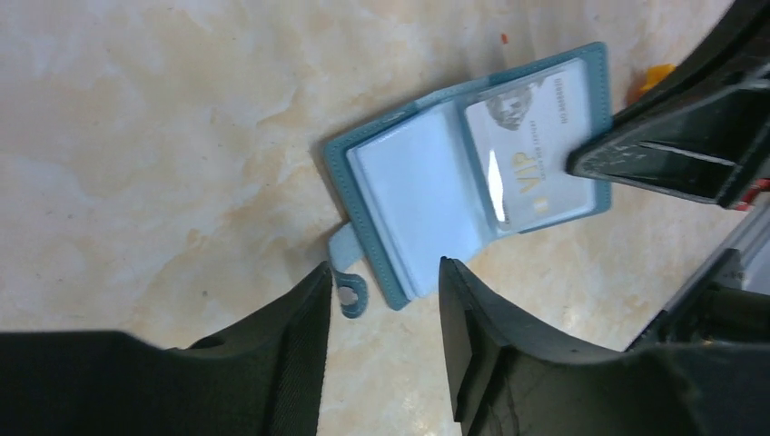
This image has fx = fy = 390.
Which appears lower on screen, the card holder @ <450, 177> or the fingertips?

the fingertips

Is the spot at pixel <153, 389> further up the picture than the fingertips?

no

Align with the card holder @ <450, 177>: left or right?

right

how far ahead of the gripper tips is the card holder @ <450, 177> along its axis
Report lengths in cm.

7.9 cm

